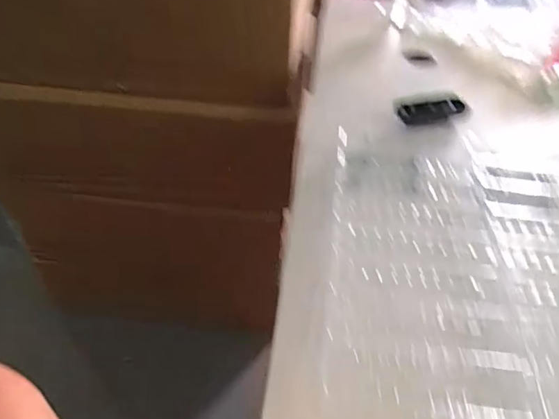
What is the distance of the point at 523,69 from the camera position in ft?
2.86

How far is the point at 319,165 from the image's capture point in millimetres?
639

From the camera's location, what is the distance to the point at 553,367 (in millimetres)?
406

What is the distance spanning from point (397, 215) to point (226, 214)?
56.7cm

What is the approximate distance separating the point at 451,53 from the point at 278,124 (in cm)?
35.6

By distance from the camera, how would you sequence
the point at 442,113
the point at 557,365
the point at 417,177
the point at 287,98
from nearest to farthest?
the point at 557,365, the point at 417,177, the point at 442,113, the point at 287,98

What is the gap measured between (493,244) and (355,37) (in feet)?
2.13

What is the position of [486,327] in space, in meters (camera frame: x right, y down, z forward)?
(0.190, 0.109, 0.433)

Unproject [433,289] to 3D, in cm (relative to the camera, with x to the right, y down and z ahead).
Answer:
(15.3, 8.1, 47.2)

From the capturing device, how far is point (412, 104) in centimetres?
75.1

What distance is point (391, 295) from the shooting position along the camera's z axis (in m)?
0.47

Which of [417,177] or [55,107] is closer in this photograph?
[417,177]

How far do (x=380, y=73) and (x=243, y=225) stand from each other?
1.337 ft

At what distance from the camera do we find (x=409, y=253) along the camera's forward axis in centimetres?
51.3

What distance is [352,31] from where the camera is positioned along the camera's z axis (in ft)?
3.39

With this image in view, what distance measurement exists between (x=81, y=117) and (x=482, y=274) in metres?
0.83

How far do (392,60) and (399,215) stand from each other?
0.48 metres

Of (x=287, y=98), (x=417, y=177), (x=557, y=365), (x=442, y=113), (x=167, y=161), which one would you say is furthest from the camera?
(x=167, y=161)

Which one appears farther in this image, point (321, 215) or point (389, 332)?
point (321, 215)

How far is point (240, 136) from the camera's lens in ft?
3.20

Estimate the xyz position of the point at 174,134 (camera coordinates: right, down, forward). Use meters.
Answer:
(-0.208, -0.145, 0.996)

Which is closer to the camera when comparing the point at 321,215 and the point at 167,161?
the point at 321,215

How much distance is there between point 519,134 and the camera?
723 mm
